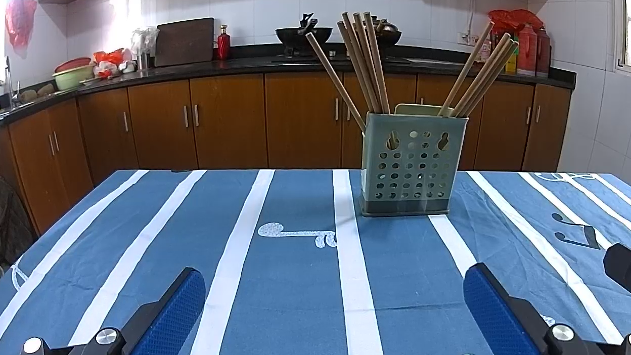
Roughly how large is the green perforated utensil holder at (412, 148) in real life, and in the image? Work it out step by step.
Actual span: about 15.3 cm
Edge pixels: (410, 214), (416, 104)
Span in pixels = sqrt((416 - 410)^2 + (214 - 104)^2) = 110 px
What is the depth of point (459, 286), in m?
0.292
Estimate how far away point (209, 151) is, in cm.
150.7
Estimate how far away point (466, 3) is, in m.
1.826
